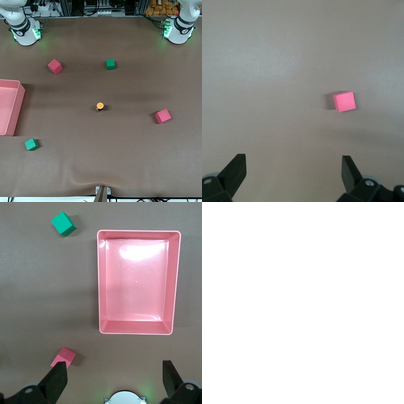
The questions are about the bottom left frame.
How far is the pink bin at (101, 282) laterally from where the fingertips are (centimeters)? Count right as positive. -6.3
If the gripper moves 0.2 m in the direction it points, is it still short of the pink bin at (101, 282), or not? yes
